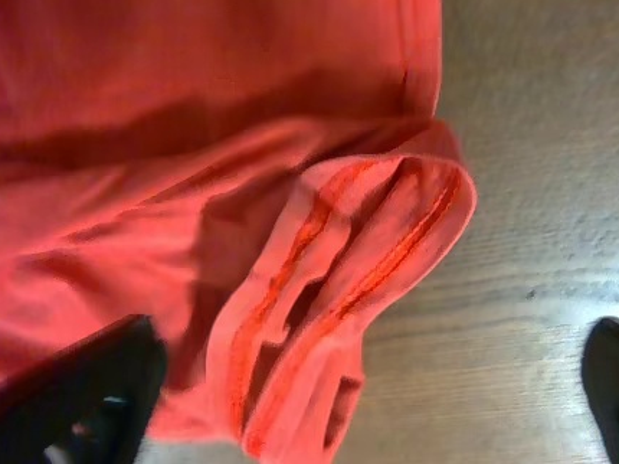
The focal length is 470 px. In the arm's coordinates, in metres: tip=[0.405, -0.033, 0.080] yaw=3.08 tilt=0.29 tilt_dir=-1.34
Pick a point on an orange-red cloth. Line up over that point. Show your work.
Orange-red cloth: at (189, 169)
Where the gripper would land: (391, 262)
Gap right in the picture ~ -0.078 m
Gap up in the picture ~ 0.034 m
Picture right, in the arm's axes = (cos(yaw), sin(yaw)) = (cos(3.08), sin(3.08)) = (-0.998, 0.062)
Picture up, in the arm's axes = (-sin(yaw), cos(yaw)) = (-0.062, -0.998)
Move = gap right * picture right + gap up * picture up = -0.078 * (-0.998, 0.062) + 0.034 * (-0.062, -0.998) = (0.076, -0.039) m
Goal = tip + move = (0.405, -0.033) + (0.076, -0.039) = (0.481, -0.072) m
Distance to move = sqrt(0.076**2 + (-0.039)**2) = 0.085 m
Lined up to begin with (within 0.02 m)? 0.085 >= 0.02, so no
